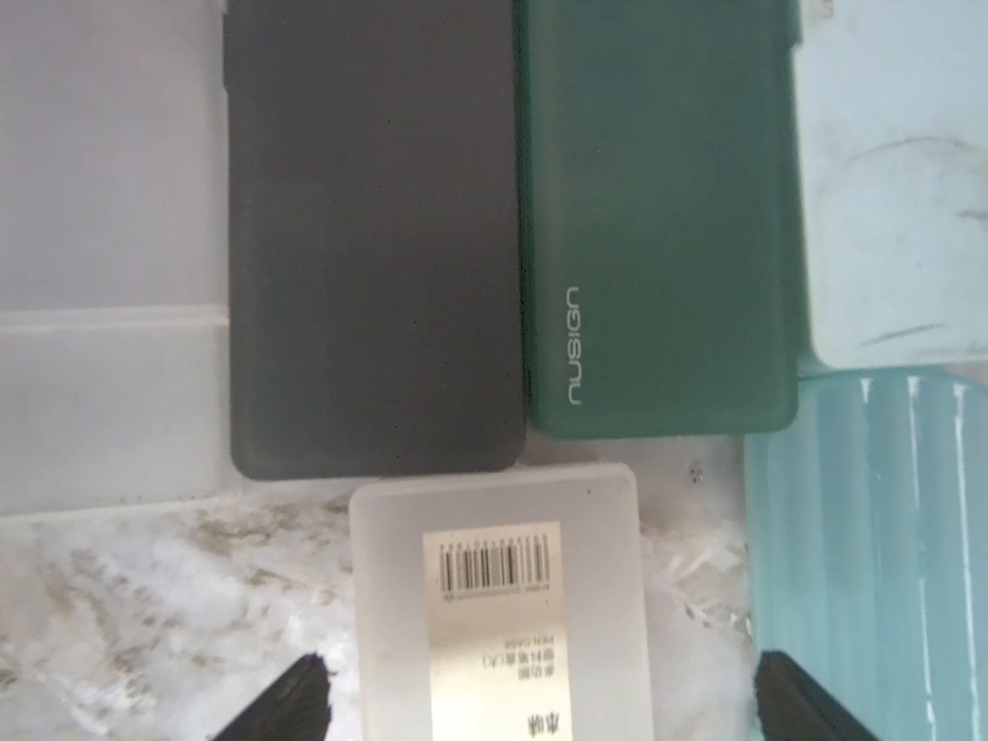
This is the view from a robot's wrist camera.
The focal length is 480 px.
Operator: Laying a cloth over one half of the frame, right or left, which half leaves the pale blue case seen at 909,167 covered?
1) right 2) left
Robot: 1
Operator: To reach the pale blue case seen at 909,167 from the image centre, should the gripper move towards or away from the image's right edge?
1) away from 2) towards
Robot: 2
